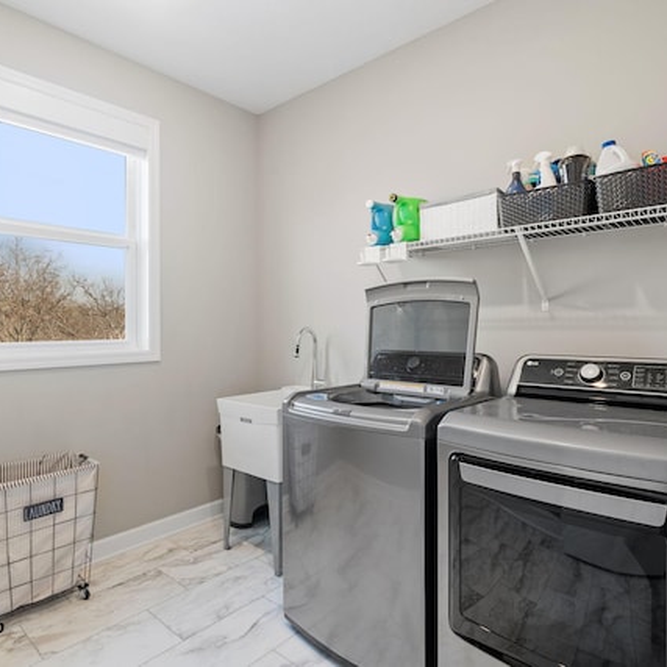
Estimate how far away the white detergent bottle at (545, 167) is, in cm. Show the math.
Opposite edges: (541, 151), (547, 187)
Physical size ≈ 13.2 cm
Apparent size = sqrt((547 - 541)^2 + (187 - 151)^2) = 36 px
Focal length ≈ 470 px
Depth = focal length * physical size / apparent size = 470 * 13.2 / 36 = 172.3 cm
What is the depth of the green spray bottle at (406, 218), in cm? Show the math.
Opposite edges: (408, 196), (408, 242)
Physical size ≈ 20.8 cm
Apparent size = 242 - 196 = 46 px
Depth = focal length * physical size / apparent size = 470 * 20.8 / 46 = 212.5 cm
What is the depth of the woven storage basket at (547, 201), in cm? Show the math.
Opposite edges: (498, 212), (595, 196)
Physical size ≈ 34.4 cm
Apparent size = sqrt((595 - 498)^2 + (212 - 196)^2) = 98 px
Depth = focal length * physical size / apparent size = 470 * 34.4 / 98 = 165.0 cm
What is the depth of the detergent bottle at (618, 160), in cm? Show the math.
Opposite edges: (595, 165), (636, 165)
Physical size ≈ 13.5 cm
Apparent size = 636 - 595 = 41 px
Depth = focal length * physical size / apparent size = 470 * 13.5 / 41 = 154.8 cm
